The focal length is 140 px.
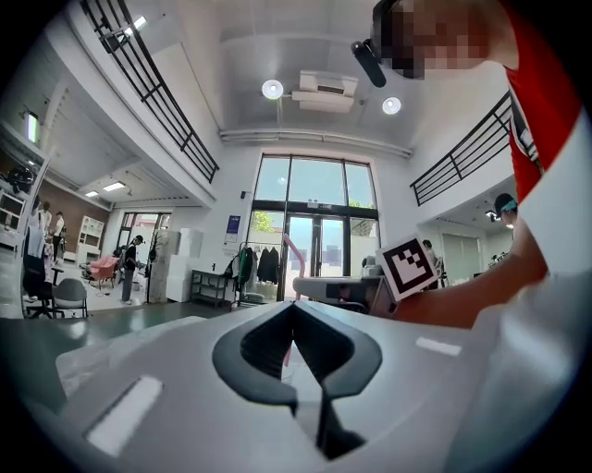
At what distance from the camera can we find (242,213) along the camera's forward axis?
11.424 feet

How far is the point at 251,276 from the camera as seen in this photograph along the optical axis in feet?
10.138

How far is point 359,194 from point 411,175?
225.7 cm

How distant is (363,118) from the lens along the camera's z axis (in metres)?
3.567

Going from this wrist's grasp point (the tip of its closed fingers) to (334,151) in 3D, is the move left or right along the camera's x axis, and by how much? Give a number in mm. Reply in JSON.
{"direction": "right", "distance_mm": 1329}

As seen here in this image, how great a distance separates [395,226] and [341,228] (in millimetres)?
1646

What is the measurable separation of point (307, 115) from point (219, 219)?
4.271m

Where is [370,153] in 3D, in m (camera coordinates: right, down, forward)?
(2.731, -2.873, 4.210)

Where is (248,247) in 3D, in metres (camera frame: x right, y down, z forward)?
(-1.127, 0.322, 3.368)

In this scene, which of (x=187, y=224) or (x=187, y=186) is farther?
(x=187, y=224)

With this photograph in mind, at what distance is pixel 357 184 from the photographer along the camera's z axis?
13.793 ft

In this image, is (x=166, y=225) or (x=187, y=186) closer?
(x=187, y=186)

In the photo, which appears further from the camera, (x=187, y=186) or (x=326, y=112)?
(x=326, y=112)

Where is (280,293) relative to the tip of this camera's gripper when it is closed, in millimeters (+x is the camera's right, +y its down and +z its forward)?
(-336, 1445, 3251)

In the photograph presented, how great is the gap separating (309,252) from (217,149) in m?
4.274

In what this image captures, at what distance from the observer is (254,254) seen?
10.420ft

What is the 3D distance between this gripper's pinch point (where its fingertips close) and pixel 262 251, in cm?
333.9

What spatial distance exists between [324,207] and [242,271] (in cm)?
269.5

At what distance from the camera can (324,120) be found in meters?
3.867

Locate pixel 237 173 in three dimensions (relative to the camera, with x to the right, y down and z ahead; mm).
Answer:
(-1683, -1826, 3812)

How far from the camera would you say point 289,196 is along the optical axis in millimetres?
3954

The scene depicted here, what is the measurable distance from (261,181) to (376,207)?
365.4cm

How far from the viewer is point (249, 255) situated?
297.4cm

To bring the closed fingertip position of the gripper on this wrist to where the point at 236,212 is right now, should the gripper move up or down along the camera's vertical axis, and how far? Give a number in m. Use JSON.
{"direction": "up", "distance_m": 0.612}

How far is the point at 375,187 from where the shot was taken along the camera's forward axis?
4.021 m
